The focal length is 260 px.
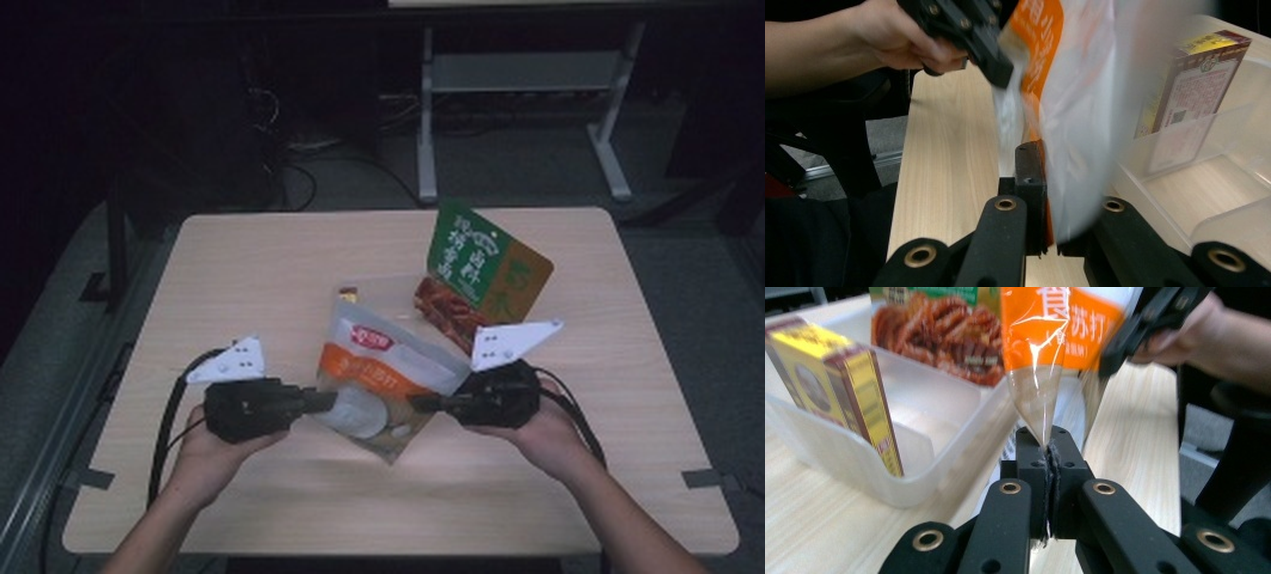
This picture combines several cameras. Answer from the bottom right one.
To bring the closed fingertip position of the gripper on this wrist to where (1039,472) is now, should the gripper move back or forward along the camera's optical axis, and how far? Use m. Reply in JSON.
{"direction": "back", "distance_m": 0.034}

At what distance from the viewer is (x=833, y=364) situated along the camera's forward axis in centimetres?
12.9

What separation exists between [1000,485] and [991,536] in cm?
1.8

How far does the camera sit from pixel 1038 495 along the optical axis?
81mm

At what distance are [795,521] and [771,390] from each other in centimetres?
10.1

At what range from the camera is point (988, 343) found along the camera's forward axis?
12.08 inches

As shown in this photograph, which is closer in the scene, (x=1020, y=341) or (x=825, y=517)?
(x=1020, y=341)

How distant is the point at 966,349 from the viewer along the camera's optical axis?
300mm

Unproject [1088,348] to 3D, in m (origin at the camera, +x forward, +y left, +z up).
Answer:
(0.157, -0.042, 0.050)

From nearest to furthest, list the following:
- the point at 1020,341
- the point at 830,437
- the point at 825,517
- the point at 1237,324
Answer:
1. the point at 1020,341
2. the point at 830,437
3. the point at 825,517
4. the point at 1237,324

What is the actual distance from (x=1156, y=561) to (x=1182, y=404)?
415 mm

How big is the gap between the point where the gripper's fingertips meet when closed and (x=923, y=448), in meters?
0.115

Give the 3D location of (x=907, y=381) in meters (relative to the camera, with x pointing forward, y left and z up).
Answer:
(0.271, 0.116, 0.051)

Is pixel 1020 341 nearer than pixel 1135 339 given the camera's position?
Yes

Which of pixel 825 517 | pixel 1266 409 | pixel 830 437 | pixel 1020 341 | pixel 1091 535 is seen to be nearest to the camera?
pixel 1091 535

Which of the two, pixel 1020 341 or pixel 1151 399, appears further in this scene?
pixel 1151 399

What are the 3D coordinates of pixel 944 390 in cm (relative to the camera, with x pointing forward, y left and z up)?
(26.0, 7.4, 4.0)

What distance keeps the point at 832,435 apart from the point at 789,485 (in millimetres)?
104

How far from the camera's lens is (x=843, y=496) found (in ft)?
0.683

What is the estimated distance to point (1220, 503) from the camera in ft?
1.371

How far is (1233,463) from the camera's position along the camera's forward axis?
1.289 feet

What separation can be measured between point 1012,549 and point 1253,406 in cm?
41.6

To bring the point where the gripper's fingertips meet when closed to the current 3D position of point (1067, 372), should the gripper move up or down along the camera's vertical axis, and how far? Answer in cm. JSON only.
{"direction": "up", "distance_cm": 4.1}

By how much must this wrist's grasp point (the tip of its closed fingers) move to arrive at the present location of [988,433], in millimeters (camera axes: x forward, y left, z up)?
(175, 42, 4)

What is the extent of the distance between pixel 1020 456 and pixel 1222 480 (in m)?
0.464

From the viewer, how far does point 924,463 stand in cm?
20.5

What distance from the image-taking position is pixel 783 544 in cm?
17.8
